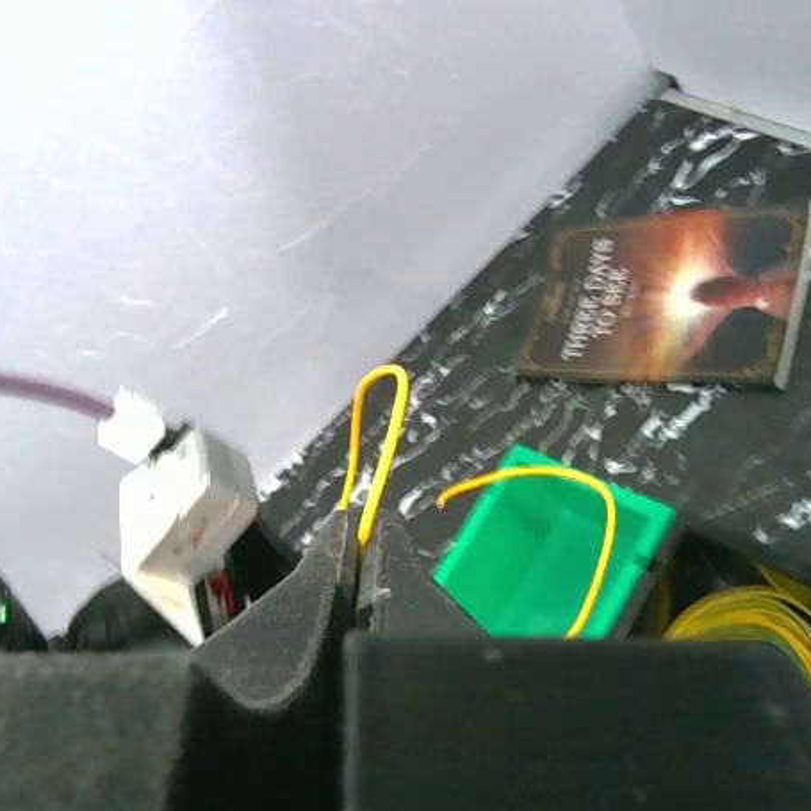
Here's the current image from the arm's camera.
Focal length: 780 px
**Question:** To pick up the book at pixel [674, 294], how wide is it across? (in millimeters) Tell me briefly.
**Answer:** The physical width of the book at pixel [674, 294] comes out to 205 mm.

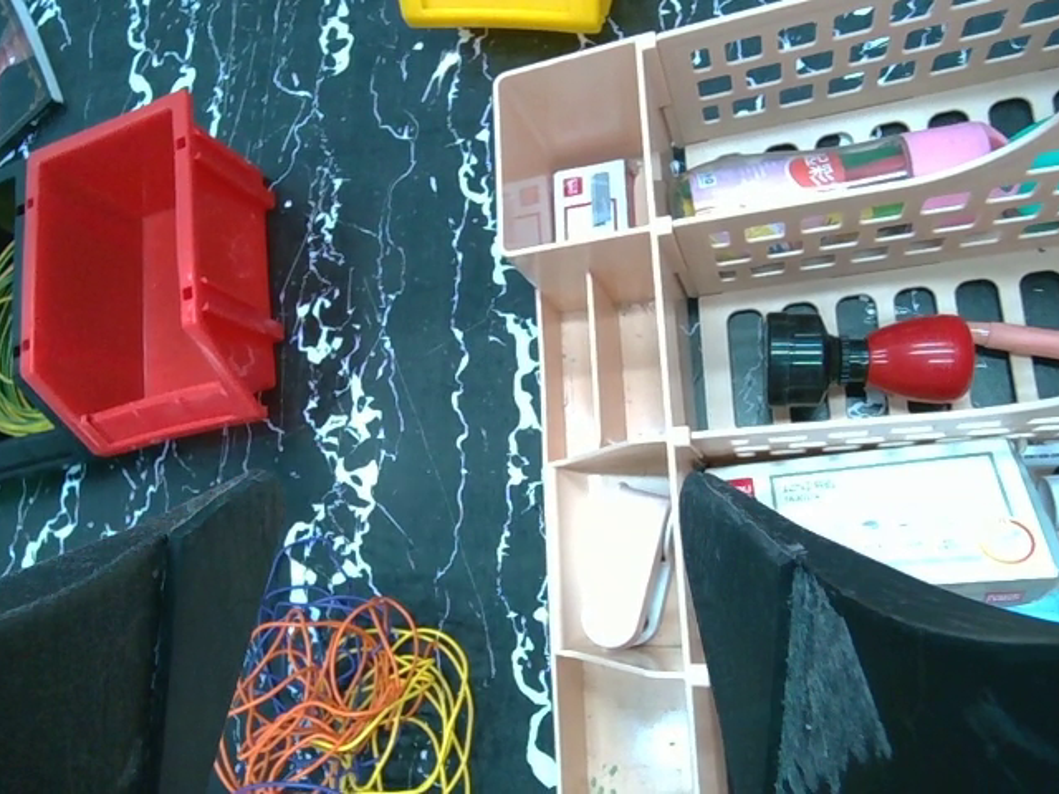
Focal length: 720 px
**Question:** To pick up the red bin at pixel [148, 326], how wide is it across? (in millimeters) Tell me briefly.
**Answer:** The physical width of the red bin at pixel [148, 326] comes out to 133 mm.

